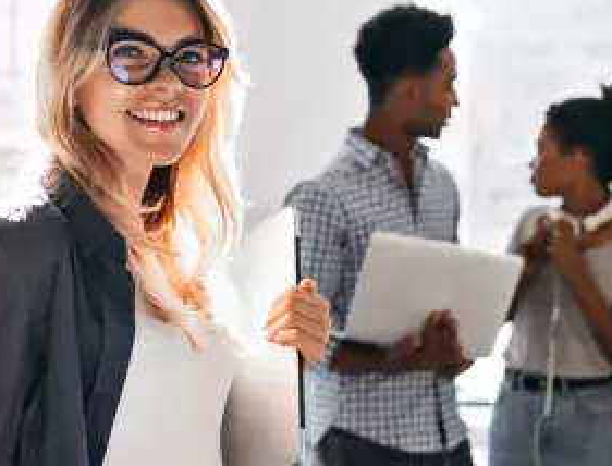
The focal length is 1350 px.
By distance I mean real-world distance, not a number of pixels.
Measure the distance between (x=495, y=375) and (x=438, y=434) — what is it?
159 inches

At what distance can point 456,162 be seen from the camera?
6.51 m

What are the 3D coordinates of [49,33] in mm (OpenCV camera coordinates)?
(-223, -173, 1175)

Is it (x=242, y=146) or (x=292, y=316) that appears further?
(x=242, y=146)

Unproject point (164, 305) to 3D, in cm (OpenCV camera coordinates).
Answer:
(-13, 6, 119)

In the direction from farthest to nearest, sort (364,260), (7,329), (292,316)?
(364,260), (292,316), (7,329)

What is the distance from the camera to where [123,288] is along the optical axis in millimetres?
1136

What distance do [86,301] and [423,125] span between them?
162 cm

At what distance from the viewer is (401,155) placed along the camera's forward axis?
270cm

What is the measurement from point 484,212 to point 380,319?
408cm

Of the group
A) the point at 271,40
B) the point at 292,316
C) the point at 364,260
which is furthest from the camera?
the point at 271,40

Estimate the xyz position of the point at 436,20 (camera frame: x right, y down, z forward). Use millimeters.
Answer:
(249, -406, 2645)

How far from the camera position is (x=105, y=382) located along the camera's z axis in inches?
43.7

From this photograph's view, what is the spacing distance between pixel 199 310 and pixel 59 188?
0.20 metres

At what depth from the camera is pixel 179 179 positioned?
1.34m

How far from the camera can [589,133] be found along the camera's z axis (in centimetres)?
282

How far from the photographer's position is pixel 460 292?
2563 mm

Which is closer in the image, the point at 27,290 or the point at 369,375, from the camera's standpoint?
the point at 27,290

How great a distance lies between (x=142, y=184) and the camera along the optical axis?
1.24m

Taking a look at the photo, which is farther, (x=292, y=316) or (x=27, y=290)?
(x=292, y=316)

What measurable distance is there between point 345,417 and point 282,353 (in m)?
1.27

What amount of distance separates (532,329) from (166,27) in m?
1.74

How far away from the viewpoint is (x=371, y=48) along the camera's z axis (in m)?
2.66
